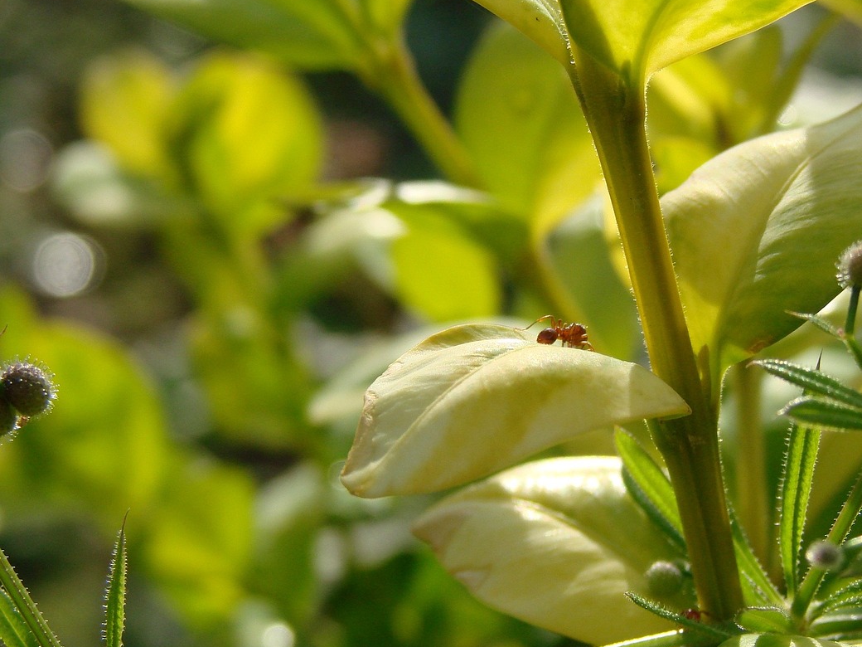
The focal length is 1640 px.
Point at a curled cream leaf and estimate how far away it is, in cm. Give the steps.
Position in the image: (488, 407)
Edges: (355, 439), (651, 372)
Span in pixels = √((651 - 355)² + (439 - 372)²) = 303 px
Physical span ≈ 1.4 cm
Distance from the camera = focal length × physical span / span in pixels = 1640 × 1.4 / 303 = 7.6 cm
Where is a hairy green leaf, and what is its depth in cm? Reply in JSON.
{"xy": [795, 498], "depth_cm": 8.7}
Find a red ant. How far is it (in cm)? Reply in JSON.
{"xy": [564, 333], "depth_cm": 10.0}
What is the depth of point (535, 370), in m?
0.078
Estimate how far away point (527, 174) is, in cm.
14.1
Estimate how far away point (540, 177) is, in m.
0.137
